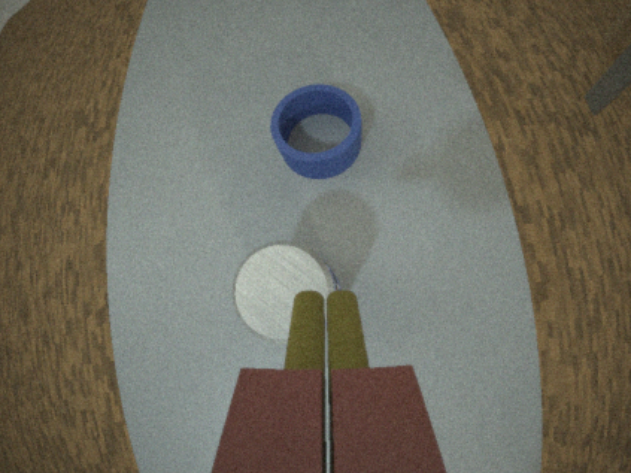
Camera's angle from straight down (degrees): 14
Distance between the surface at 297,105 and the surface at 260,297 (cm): 22.0
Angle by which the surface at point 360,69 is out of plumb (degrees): 90
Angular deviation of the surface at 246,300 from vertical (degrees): 90
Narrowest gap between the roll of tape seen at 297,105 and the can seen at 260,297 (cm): 8.8
